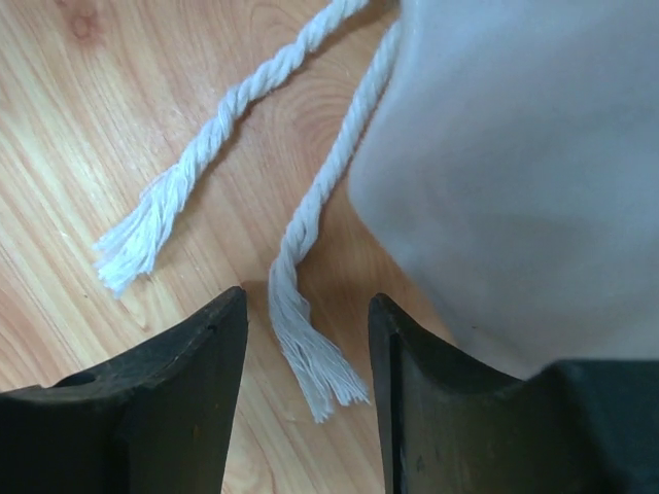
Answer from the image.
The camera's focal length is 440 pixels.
[request] Next: the surface at 405,429 or the surface at 408,51, which is closer to the camera?
A. the surface at 408,51
B. the surface at 405,429
[reply] B
[request] In this picture, how far from the camera is the surface at 211,192?
A. 3.1 centimetres
B. 14.6 centimetres
C. 6.7 centimetres
[reply] B
[request] Estimate the distance that separates the surface at 346,327 and the surface at 408,51.
A. 16.5 centimetres
B. 9.5 centimetres
[reply] B
[request] how far is the surface at 211,192 from the surface at 511,350 in real life
A. 12.1 centimetres
B. 21.0 centimetres
C. 7.0 centimetres
D. 36.3 centimetres
[reply] A
[request] which is deeper the surface at 165,349 or the surface at 511,350
A. the surface at 165,349
B. the surface at 511,350
[reply] B
